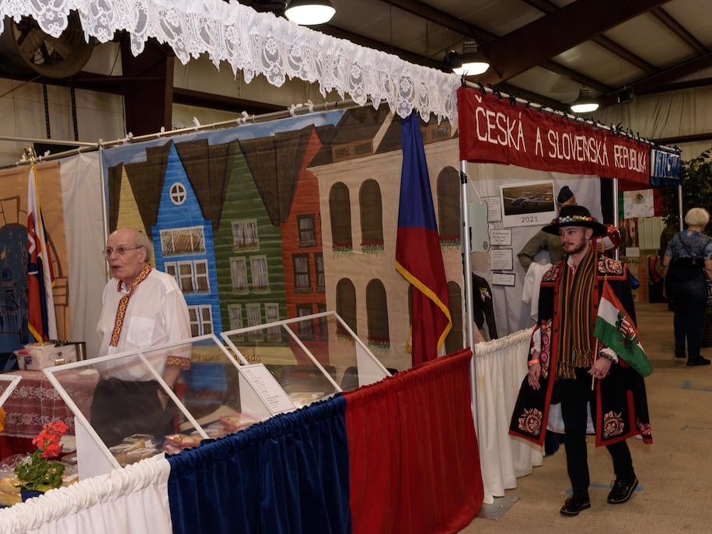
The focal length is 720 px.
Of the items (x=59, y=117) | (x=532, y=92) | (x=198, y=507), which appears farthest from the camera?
(x=532, y=92)

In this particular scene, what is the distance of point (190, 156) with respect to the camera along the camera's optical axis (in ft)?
17.8

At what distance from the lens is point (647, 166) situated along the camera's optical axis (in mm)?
6355

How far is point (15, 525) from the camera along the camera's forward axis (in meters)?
1.88

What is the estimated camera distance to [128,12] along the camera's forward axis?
2075 millimetres

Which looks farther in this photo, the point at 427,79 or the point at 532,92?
the point at 532,92

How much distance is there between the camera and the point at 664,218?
11867 millimetres

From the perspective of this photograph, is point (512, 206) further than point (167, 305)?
Yes

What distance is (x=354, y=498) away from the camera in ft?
9.56

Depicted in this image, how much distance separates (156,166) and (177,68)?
3.76 m

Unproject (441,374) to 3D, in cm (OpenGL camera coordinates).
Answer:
(41, -52, -346)

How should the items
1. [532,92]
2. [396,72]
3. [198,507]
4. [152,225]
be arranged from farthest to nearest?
[532,92], [152,225], [396,72], [198,507]

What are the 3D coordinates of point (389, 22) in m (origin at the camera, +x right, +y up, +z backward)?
(0.45, 3.24, -9.49)

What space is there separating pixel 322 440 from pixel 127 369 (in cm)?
77

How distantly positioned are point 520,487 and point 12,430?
2.68 metres

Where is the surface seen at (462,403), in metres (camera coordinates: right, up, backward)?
(0.54, -0.70, -3.64)

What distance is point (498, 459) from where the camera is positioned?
3930 millimetres

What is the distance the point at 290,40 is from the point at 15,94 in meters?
6.26

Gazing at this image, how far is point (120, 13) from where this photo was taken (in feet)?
6.76

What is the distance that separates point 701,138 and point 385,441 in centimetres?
1364

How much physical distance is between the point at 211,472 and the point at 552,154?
9.59ft

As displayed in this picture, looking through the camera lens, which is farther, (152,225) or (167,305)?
(152,225)

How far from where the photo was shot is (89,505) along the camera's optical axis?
206 centimetres
